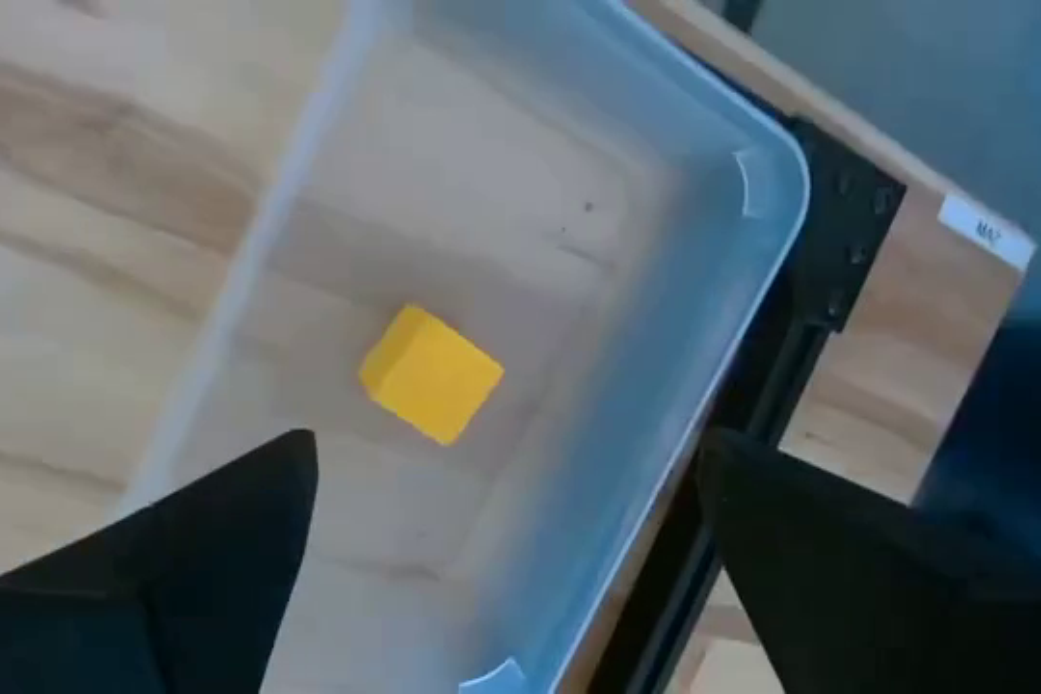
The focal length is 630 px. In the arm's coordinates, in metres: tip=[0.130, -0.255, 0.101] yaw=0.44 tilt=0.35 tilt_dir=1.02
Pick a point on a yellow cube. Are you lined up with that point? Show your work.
Yellow cube: at (428, 376)
Where the gripper would land: (409, 376)
Gap right in the picture ≈ 0.005 m
Gap up in the picture ≈ 0.000 m
Picture right, in the arm's axes = (cos(yaw), sin(yaw)) = (cos(0.44), sin(0.44)) = (0.905, 0.426)
Picture up, in the arm's axes = (-sin(yaw), cos(yaw)) = (-0.426, 0.905)
Move = gap right * picture right + gap up * picture up = 0.005 * (0.905, 0.426) + 0.000 * (-0.426, 0.905) = (0.005, 0.002) m
Target = tip + move = (0.130, -0.255) + (0.005, 0.002) = (0.135, -0.253) m
Distance to move = sqrt(0.005^2 + 0.002^2) = 0.005 m
Lined up (within 0.02 m)? 0.005 < 0.02, so yes
